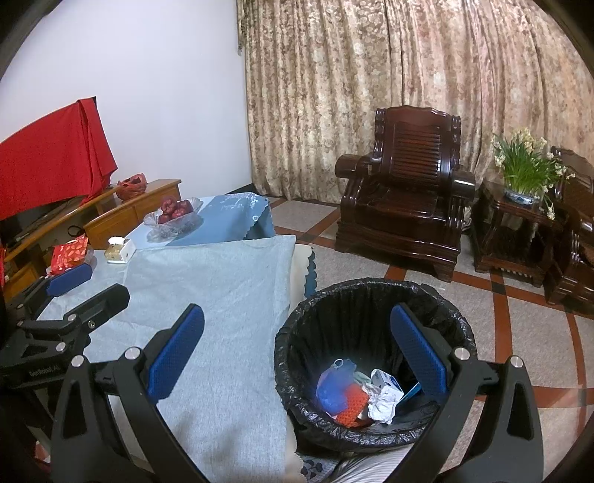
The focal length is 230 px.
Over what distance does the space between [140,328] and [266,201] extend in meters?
0.921

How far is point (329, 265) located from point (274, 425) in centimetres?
120.7

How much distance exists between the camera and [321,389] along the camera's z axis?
408 millimetres

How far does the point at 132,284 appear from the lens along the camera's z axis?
1.791 feet

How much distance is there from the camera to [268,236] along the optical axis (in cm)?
132.4

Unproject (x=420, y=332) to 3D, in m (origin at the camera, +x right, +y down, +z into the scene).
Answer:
(0.054, 0.039, 0.084)

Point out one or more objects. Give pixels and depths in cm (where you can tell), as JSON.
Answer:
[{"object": "black bag", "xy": [375, 308], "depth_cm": 45.5}, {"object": "red packet", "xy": [69, 253]}, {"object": "blue wrapper", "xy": [334, 386], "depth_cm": 41.1}, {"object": "dark wooden armchair", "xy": [405, 208], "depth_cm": 122.5}, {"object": "grey cloth", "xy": [208, 297], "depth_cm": 49.0}, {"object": "small white box", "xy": [384, 379], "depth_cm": 41.5}]

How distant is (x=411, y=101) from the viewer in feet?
4.611

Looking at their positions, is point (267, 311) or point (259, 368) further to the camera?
point (267, 311)

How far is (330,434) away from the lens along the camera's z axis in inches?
8.07

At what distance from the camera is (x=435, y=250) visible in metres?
1.108

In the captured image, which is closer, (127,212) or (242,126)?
(127,212)

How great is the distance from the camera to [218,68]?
1.836 meters

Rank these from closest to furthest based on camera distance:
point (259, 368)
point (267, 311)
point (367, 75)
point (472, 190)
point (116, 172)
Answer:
point (259, 368), point (267, 311), point (472, 190), point (116, 172), point (367, 75)

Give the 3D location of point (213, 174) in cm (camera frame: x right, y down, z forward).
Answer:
(-90.5, -73.8, 225.4)

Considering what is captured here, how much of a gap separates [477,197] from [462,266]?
2.193 feet

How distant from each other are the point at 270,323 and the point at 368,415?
28.7cm

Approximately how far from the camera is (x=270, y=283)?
0.489 meters
